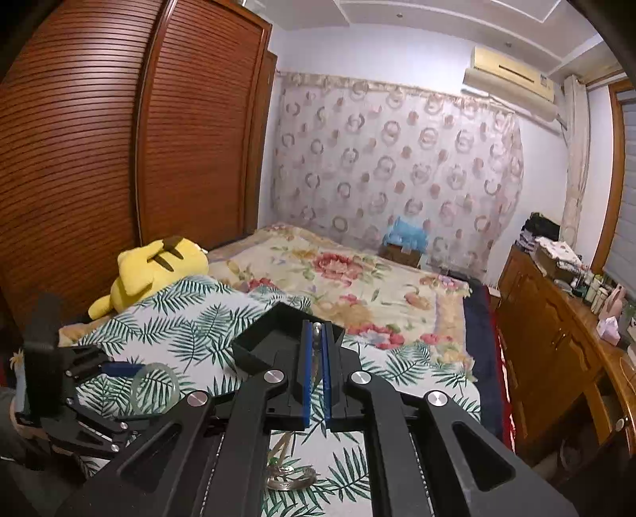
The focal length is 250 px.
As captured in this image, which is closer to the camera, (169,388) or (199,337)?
(169,388)

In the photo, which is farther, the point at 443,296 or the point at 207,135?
the point at 443,296

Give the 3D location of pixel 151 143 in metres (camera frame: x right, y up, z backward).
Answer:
(-0.661, 0.497, -0.714)

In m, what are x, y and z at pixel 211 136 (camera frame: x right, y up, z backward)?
(-0.526, 0.653, -1.007)

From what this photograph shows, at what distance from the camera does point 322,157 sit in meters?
2.08

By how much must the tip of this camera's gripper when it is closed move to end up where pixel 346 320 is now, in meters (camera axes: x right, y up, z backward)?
(0.111, -0.162, -0.782)

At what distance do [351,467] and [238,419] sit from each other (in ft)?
0.88

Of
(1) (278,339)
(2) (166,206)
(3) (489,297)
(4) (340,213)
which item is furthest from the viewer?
(4) (340,213)

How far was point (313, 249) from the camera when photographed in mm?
1462

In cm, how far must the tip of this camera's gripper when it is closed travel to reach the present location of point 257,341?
29.1

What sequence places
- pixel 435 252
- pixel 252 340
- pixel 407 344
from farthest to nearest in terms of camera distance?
pixel 435 252 > pixel 407 344 > pixel 252 340

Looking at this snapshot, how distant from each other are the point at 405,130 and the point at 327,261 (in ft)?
4.44

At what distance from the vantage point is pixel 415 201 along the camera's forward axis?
1933mm

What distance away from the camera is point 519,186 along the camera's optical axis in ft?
4.74

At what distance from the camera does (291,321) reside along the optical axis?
1.371 ft

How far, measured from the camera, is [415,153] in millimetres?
1769

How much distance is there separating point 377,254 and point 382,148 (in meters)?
0.95

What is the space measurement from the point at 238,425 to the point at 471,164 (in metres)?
2.19

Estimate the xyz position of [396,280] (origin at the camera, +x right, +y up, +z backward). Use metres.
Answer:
(0.424, -0.068, -1.266)

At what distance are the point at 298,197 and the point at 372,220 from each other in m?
0.75

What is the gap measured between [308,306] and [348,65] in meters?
2.11

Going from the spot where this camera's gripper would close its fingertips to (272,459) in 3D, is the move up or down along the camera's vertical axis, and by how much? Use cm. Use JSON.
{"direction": "down", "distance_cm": 19.4}

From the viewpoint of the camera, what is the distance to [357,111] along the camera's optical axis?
179.3 cm

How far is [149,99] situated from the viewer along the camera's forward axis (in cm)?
60.3

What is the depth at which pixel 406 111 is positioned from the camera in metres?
1.64

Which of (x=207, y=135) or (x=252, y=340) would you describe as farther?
(x=207, y=135)

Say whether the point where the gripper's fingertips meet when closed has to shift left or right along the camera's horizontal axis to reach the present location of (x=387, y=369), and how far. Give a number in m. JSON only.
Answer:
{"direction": "right", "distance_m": 0.116}
